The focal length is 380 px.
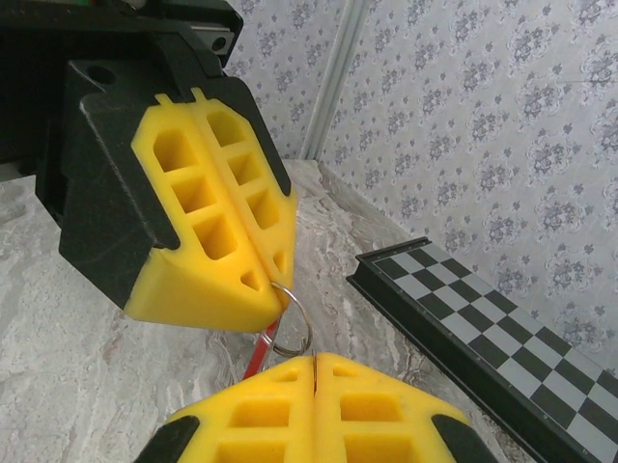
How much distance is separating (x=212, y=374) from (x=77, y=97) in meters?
0.320

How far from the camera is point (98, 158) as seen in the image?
8.1 cm

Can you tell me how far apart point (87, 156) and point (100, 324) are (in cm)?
34.1

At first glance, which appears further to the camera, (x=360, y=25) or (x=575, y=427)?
(x=360, y=25)

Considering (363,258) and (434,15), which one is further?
(434,15)

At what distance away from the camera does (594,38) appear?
504 mm

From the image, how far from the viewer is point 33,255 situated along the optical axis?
414 mm

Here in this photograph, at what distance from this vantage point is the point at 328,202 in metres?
0.747

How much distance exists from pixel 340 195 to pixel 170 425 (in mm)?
741

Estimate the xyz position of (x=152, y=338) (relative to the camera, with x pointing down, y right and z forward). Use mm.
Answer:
(105, -156, 371)

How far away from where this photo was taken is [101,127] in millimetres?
80

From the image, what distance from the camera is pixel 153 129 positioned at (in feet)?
0.292

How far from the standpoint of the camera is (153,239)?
82 millimetres

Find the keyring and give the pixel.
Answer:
(307, 326)

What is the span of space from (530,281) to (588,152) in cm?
20.6

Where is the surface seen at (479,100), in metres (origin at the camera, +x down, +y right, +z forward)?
(-0.221, 0.285, 0.630)

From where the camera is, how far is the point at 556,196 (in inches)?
21.82

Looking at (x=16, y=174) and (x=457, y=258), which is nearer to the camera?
(x=16, y=174)
